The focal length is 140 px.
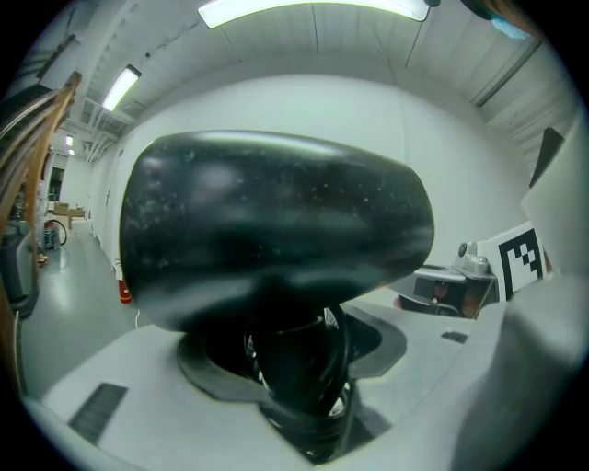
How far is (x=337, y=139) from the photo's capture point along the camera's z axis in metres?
0.58

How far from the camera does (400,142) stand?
519 millimetres

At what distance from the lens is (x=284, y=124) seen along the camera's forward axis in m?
0.63

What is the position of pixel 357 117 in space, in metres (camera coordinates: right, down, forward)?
(0.328, -0.609, 0.561)

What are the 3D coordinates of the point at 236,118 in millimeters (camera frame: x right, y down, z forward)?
(-373, -741, 697)

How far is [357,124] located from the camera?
22.09 inches

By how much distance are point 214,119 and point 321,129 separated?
76.8cm

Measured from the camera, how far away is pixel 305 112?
614 mm

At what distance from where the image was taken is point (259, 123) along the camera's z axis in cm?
66.3

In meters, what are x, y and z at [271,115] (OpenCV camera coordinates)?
(-0.135, -0.682, 0.650)

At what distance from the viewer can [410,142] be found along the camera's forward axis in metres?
0.51

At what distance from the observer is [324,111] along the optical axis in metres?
0.59

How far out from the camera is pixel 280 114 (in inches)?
25.19
